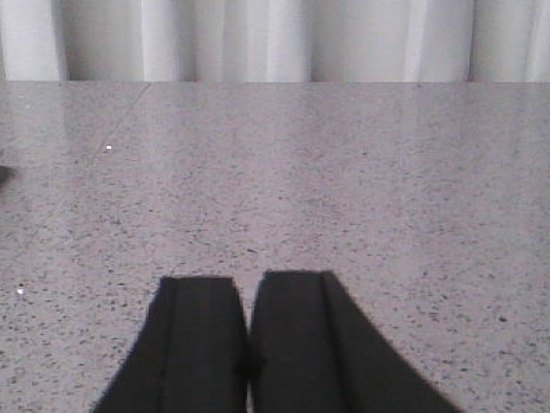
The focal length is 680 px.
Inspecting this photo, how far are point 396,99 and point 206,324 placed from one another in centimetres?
58.4

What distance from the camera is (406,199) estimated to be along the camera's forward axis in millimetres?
440

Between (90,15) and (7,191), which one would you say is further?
(90,15)

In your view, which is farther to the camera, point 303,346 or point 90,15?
point 90,15

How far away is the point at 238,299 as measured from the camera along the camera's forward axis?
98 mm

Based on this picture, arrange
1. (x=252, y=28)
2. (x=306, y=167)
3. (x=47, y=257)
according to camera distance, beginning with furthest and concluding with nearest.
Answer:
1. (x=252, y=28)
2. (x=306, y=167)
3. (x=47, y=257)

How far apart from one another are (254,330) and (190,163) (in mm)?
403

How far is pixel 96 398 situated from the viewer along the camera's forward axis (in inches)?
10.51

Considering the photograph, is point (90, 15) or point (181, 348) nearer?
point (181, 348)

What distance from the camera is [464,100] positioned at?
64.6cm

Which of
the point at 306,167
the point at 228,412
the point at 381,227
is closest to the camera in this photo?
the point at 228,412

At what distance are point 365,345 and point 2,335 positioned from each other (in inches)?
9.98

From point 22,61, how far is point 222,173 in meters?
0.354

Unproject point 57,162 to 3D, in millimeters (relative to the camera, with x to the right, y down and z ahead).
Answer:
(-157, -32, 486)

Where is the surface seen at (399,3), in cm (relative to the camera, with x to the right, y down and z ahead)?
(12.6, -20.6, 68.8)

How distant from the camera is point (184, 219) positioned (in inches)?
16.01

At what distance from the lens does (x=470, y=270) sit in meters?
0.362

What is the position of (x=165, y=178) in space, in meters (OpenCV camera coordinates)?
(-0.074, -0.019, 0.463)

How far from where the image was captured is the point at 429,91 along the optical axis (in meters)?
0.676

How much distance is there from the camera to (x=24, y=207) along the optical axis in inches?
16.42

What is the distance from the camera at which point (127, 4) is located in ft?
2.295

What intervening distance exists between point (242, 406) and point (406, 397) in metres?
0.018

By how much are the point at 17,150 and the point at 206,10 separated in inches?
10.96
